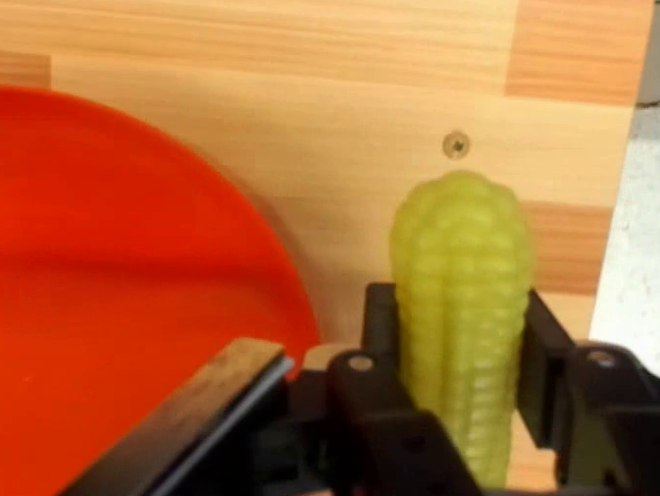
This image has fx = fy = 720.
Query: How far from the camera would you say the point at (297,235) is (cm)?
Result: 23.5cm.
Query: Which one is more distant from the lens: the point at (413,457) or the point at (310,329)?
Result: The point at (310,329).
Query: distance from camera to the point at (394,167) (cm)?
Result: 23.1cm.
